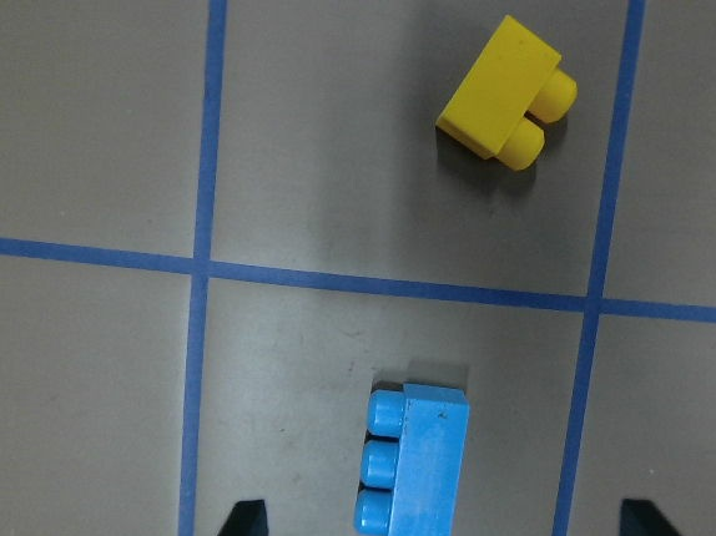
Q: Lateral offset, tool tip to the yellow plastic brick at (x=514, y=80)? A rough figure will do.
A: 5 centimetres to the right
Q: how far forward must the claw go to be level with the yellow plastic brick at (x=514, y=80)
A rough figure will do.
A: around 17 centimetres
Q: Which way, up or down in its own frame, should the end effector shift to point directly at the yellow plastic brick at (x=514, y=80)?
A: up
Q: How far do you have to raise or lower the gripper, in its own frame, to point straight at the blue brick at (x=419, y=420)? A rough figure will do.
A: 3 centimetres down
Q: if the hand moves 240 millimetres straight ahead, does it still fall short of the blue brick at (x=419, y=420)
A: no
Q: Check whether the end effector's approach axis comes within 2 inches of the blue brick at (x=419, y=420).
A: yes
